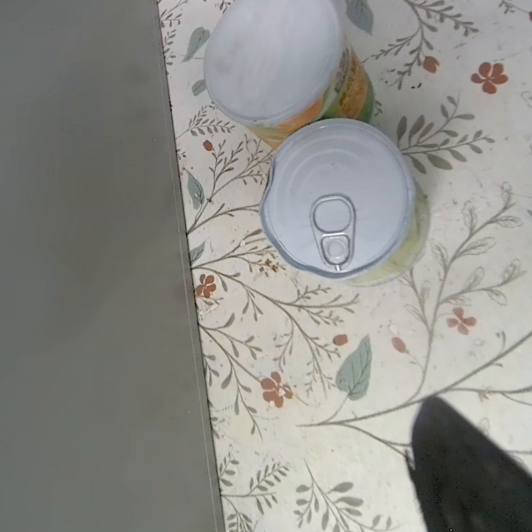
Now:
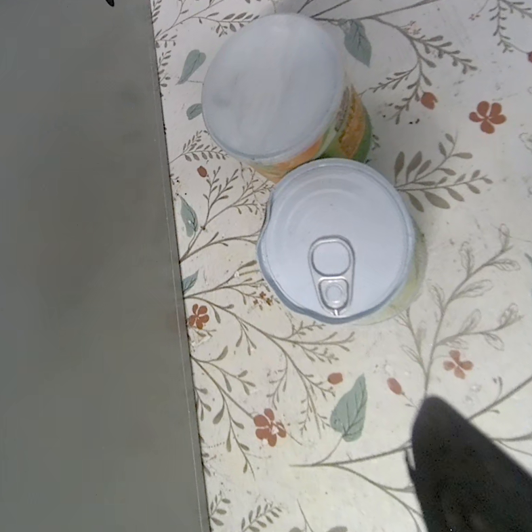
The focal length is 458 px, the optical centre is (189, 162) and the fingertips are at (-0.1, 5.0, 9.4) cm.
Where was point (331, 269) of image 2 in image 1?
[333, 226]
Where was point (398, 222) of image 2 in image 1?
[398, 178]
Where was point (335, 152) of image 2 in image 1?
[336, 114]
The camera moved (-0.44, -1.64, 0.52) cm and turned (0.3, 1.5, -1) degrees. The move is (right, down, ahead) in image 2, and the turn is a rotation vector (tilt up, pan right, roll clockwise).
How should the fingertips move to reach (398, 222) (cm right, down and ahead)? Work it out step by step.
Match in image 1: (398, 178)
Lens distortion: small
With the camera's turn undone = (398, 178) rotated by (-0.3, -1.5, 1) degrees = (383, 184)
Disparity in y = 184 − 222 = -38 px
Pixels from centre = 184 − 162 = 22 px
Depth = (focal length × move down − pixels from centre × move ahead) / disparity = (458 × (-1.64) − 22 × 0.52) / (-38) = (-751.12 − 11.44) / (-38) = -762.56 / (-38) = 20.1 cm
Right of the camera = (x − centre x) × depth / focal length = (398 − 189) × 20.1 / 458 = 9.2 cm
Down from the camera = (y − centre y) × depth / focal length = (222 − 162) × 20.1 / 458 = 2.6 cm
From the fingertips = (right, down, depth) − fingertips = (9.2, 2.6, 20.1) − (-0.1, 5.0, 9.4) = (9.3, -2.4, 10.7) cm
If I closed now, would that point be between the fingertips? no
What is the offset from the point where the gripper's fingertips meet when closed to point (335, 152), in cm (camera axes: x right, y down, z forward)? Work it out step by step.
Match in image 1: (336, 114)
Lens distortion: small, but non-square pixels can throw off triangulation
Depth ≈ 24.1 cm
Right of the camera = (x − centre x) × depth / focal length = (335 − 189) × 24.1 / 458 = 7.7 cm
Down from the camera = (y − centre y) × depth / focal length = (152 − 162) × 24.1 / 458 = -0.5 cm
From the fingertips = (right, down, depth) − fingertips = (7.7, -0.5, 24.1) − (-0.1, 5.0, 9.4) = (7.8, -5.5, 14.7) cm
If I closed now, would that point be between the fingertips? no
